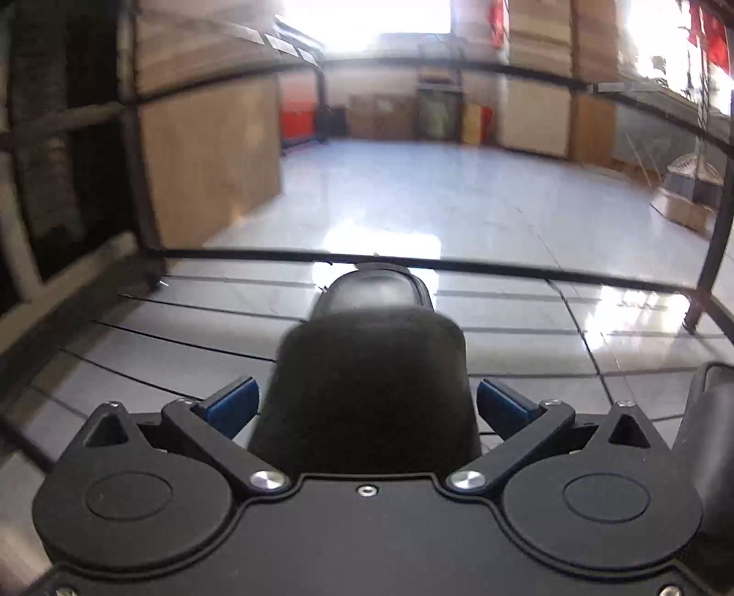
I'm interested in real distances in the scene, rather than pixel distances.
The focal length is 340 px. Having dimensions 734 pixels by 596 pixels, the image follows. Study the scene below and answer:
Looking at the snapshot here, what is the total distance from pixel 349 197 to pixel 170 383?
24.70 inches

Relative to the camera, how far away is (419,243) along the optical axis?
0.52 meters

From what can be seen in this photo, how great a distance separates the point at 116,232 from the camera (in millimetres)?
398

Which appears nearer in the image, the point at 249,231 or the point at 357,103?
the point at 249,231

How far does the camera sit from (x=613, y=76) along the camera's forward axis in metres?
1.42

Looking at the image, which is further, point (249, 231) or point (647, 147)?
point (647, 147)

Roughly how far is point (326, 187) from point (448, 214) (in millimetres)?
375

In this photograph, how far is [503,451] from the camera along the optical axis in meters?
0.07

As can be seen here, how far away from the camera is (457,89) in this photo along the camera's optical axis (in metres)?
2.12

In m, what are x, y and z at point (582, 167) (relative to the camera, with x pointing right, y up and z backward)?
(1.303, 0.861, -1.718)

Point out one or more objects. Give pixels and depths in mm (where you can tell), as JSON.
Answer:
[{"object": "black shoe", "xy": [372, 367]}, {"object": "glossy grey floor", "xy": [436, 193], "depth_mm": 824}]

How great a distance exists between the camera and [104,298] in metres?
0.35

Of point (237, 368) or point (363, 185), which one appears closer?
point (237, 368)

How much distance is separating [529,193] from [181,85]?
0.91 meters

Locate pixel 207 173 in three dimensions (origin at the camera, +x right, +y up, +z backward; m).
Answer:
(-0.306, 0.249, -0.558)

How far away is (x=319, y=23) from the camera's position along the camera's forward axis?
2.08m

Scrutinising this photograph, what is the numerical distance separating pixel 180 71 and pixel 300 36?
156.1cm

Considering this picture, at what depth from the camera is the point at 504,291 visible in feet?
1.24
